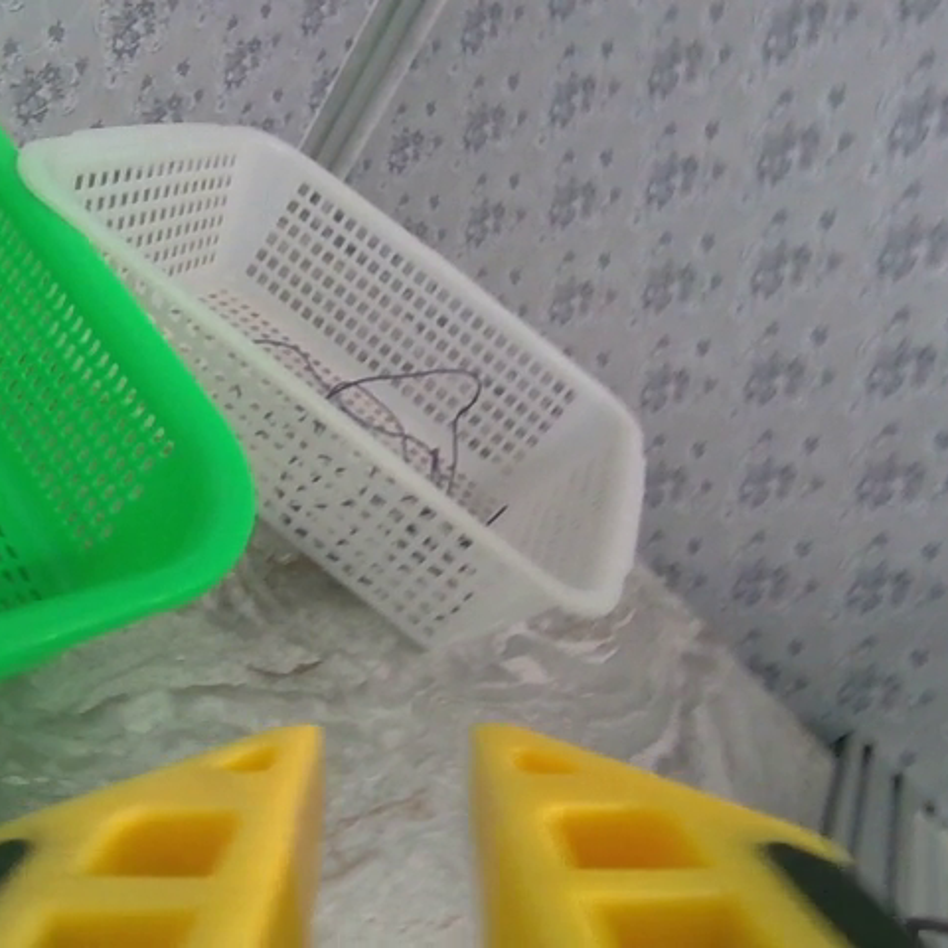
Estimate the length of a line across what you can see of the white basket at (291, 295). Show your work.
True size ≈ 33.9 cm
Edges: (44, 140), (615, 599)
Size in pixels = sqrt((615 - 44)^2 + (599 - 140)^2) = 733 px
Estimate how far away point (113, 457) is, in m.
0.31
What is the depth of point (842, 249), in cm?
58.1
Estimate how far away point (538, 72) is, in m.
0.68
